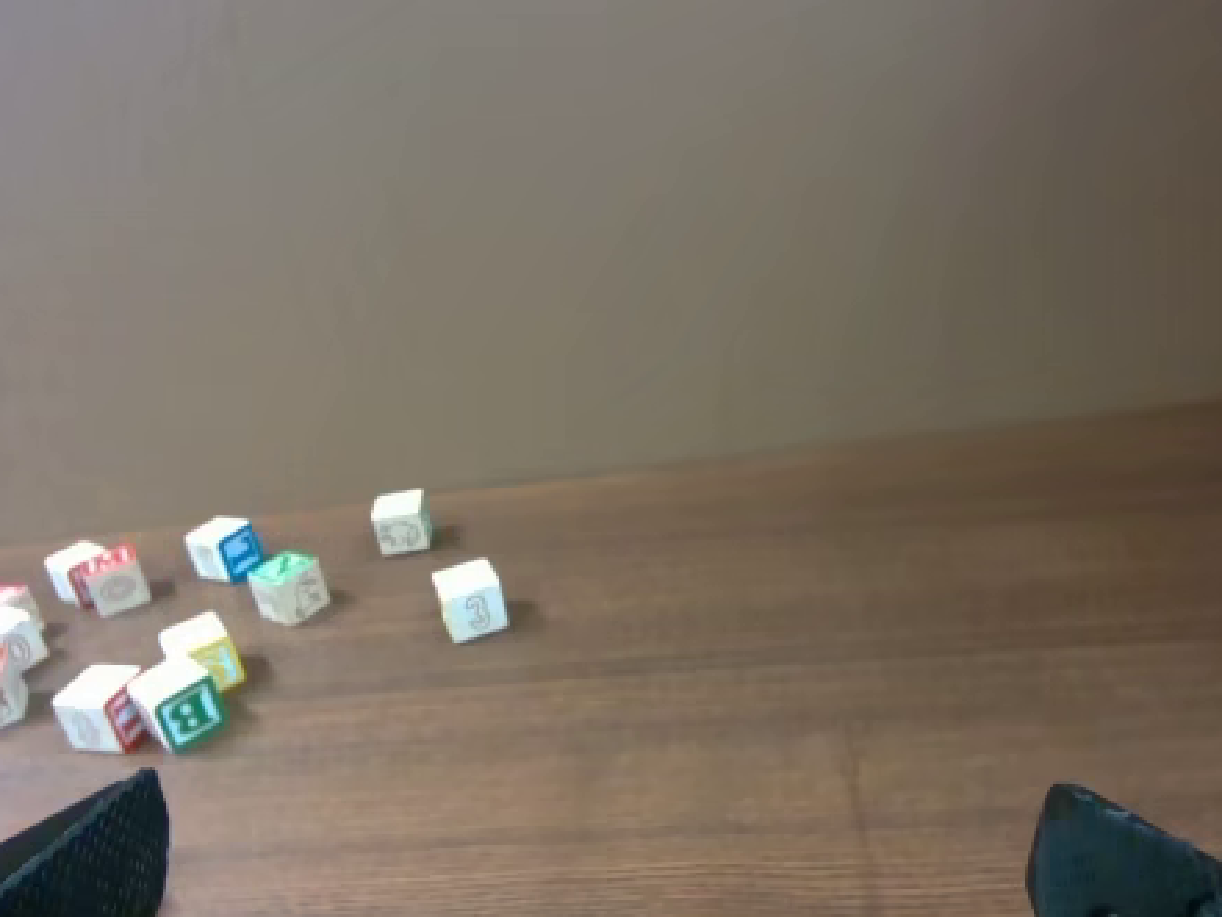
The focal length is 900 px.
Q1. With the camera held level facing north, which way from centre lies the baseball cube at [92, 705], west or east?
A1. west

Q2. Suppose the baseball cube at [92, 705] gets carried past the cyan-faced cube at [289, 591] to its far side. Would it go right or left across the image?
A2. right

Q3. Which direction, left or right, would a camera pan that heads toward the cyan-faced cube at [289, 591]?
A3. left

